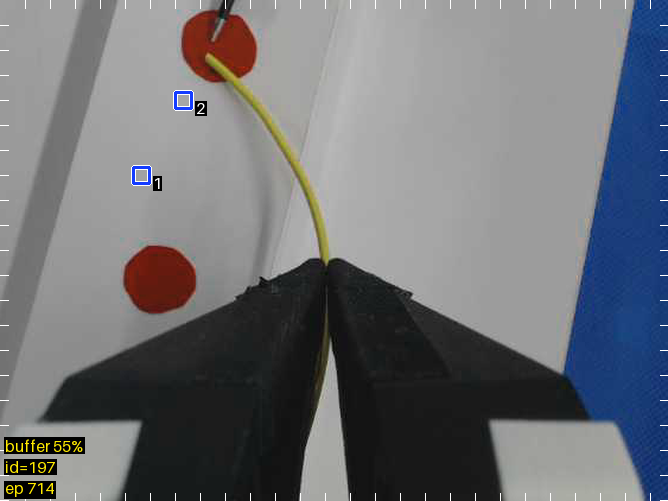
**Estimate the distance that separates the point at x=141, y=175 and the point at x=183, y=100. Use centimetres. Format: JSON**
{"answer_cm": 2.1}

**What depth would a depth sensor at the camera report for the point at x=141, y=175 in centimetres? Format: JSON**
{"answer_cm": 17.9}

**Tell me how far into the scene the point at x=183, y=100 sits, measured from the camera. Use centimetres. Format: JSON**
{"answer_cm": 18.0}

